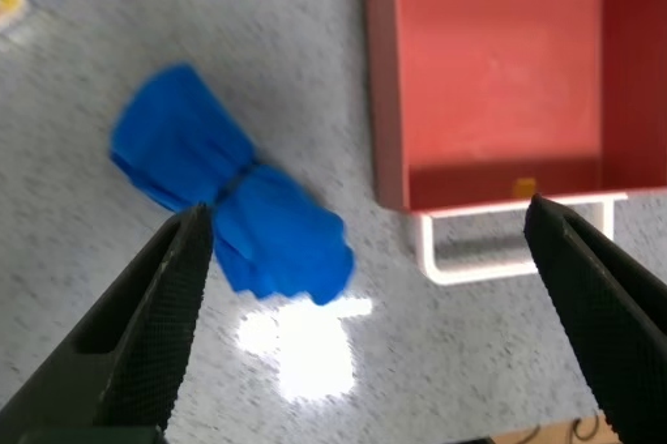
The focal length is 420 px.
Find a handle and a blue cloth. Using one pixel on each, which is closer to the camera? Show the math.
Handle: at (480, 272), depth ≈ 29.2 cm
Blue cloth: at (182, 148), depth ≈ 23.4 cm
Depths: 23.4 < 29.2
Closer: blue cloth
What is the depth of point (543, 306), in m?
0.349
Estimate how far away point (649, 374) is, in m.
0.074
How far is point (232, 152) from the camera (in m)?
0.246
